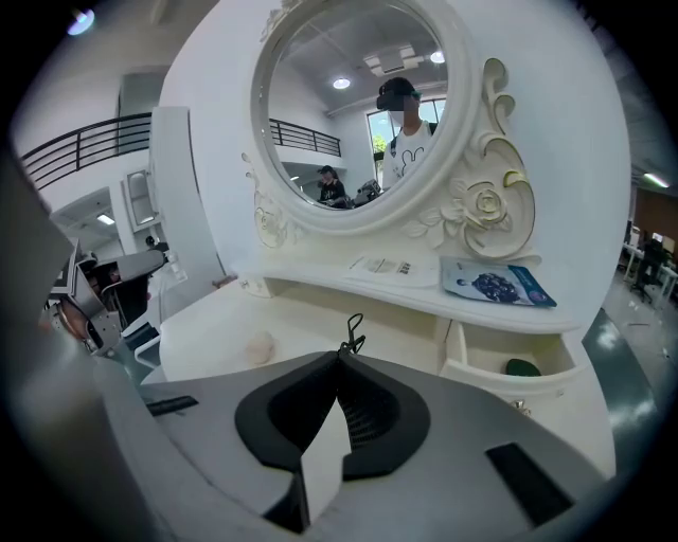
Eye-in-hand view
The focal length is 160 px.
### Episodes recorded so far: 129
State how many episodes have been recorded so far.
129 episodes

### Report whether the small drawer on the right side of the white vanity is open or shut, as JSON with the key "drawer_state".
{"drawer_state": "open"}

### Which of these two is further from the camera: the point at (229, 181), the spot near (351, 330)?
the point at (229, 181)

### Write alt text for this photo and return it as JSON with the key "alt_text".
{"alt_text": "Fisheye view over a gripper at an ornate white vanity with a round mirror reflecting a person in a headset, with a few small items on the table and an office-like room around it."}

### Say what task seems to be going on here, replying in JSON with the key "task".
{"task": "using a gripper to handle small items at a white dressing table, perhaps tidying it"}

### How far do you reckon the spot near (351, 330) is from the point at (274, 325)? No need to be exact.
roughly 0.16 m

